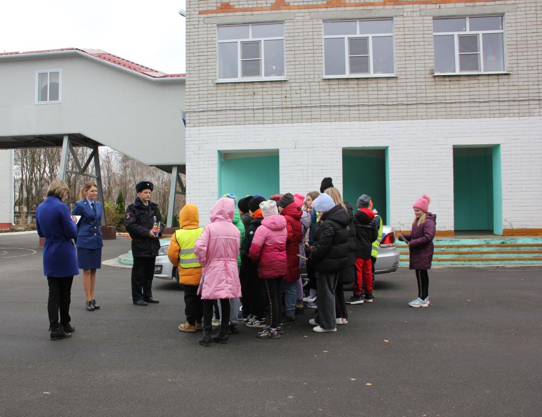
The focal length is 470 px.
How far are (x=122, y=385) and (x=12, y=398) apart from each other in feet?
2.80

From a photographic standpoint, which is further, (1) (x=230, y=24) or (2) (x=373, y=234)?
(1) (x=230, y=24)

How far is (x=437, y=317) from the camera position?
21.6ft

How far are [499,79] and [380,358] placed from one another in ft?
37.5

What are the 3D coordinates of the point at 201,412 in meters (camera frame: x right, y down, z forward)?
(-0.53, 1.55, 3.56)

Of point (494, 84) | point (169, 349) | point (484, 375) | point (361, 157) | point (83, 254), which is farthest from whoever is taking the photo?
point (361, 157)

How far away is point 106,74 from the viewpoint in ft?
61.0

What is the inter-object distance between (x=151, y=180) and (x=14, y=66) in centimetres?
3492

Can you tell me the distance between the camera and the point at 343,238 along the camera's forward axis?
5.80m

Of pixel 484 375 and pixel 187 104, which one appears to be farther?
pixel 187 104

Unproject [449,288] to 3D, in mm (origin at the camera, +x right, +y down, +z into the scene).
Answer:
(3413, 1524, 8961)

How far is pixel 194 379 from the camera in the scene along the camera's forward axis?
168 inches

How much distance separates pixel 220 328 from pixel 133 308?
2411 millimetres

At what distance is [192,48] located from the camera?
14.0m

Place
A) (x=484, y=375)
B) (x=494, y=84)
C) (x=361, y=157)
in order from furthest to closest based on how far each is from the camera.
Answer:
(x=361, y=157) → (x=494, y=84) → (x=484, y=375)

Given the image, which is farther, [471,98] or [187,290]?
[471,98]

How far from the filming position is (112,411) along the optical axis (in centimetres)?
359

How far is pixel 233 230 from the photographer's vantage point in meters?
5.41

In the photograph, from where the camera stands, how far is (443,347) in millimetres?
5191

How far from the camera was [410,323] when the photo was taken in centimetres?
626

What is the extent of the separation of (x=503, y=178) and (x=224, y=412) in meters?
12.3

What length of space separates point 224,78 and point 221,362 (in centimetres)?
1090

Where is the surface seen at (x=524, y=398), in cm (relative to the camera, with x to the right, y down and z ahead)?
(203, 152, 375)
